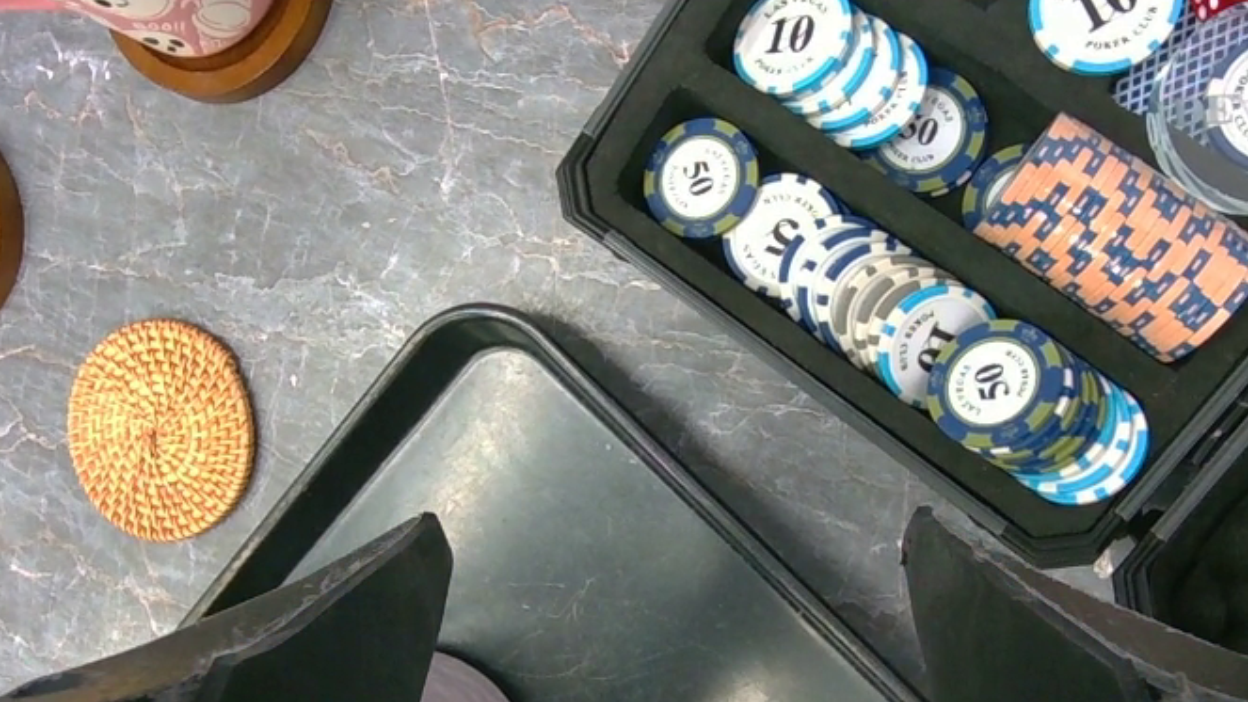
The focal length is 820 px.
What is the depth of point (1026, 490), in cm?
24.5
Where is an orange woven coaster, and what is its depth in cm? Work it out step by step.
Position in the image: (157, 414)
Opposite edges: (160, 320), (160, 541)
Span in the image = 541 - 320 = 221 px
Actual span ~ 9.9 cm
Distance = focal length * actual span / span in the image = 820 * 9.9 / 221 = 36.7 cm
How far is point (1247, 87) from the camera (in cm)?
22.3
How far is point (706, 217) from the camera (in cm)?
26.9
